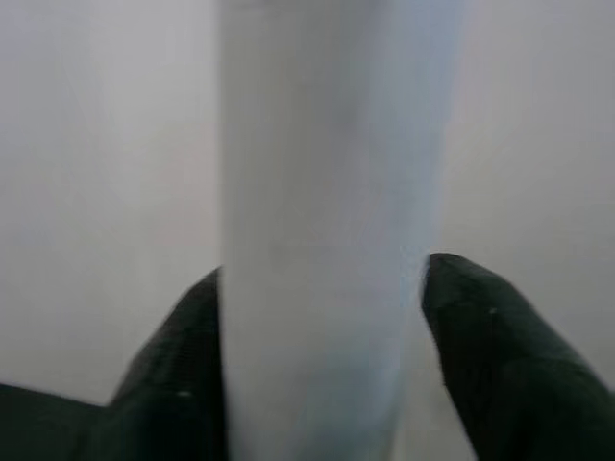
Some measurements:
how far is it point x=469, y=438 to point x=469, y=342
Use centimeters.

1.6 cm

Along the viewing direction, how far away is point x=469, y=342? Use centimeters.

7.1 cm

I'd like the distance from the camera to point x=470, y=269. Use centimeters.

8.2 cm

